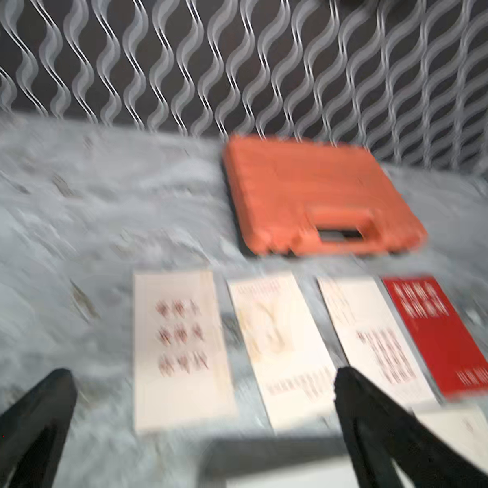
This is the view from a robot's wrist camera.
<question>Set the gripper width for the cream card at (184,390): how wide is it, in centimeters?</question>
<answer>Somewhere near 9.3 cm.</answer>
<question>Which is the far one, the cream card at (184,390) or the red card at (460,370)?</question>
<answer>The red card is more distant.</answer>
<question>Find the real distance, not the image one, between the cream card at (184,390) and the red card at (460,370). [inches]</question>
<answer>Looks like 13.4 in.</answer>
